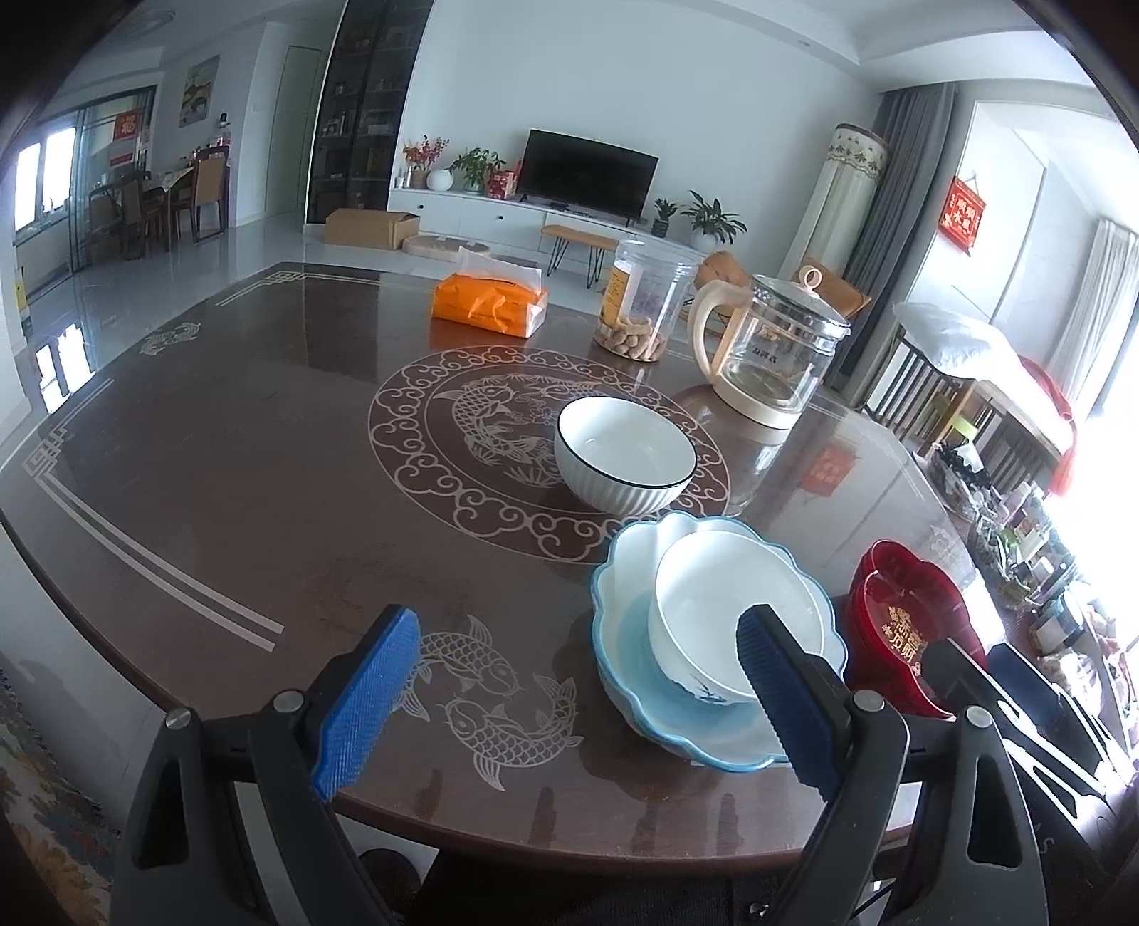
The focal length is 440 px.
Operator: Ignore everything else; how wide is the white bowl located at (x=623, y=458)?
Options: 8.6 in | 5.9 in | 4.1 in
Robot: 4.1 in
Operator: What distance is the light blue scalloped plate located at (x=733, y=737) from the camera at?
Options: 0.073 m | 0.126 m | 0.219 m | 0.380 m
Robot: 0.219 m
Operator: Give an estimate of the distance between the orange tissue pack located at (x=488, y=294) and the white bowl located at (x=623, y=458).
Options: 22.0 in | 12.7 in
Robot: 12.7 in
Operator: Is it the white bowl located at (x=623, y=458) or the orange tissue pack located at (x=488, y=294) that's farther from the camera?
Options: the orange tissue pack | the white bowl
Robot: the orange tissue pack
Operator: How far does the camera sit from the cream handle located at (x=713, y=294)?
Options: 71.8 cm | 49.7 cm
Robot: 49.7 cm
